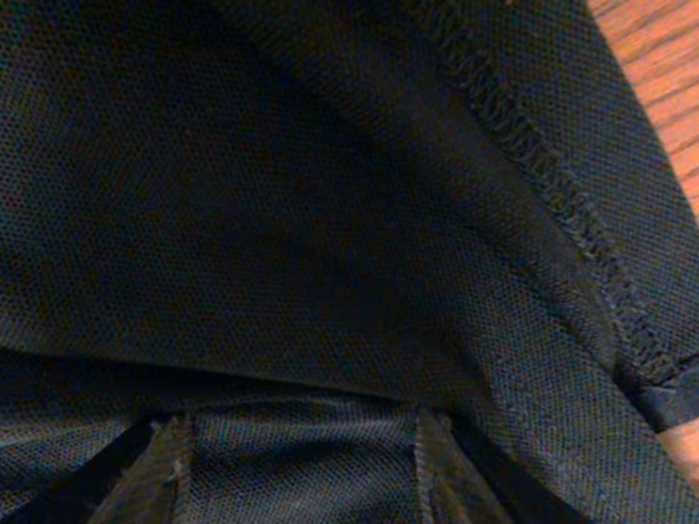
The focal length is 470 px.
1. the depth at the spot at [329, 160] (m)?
approximately 0.077 m
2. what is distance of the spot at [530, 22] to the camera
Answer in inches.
approximately 2.8 in
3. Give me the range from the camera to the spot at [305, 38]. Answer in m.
approximately 0.067 m
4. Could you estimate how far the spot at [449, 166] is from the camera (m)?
approximately 0.077 m
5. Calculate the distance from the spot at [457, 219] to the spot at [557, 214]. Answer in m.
approximately 0.016 m
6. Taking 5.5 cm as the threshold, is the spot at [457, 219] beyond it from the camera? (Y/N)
Y
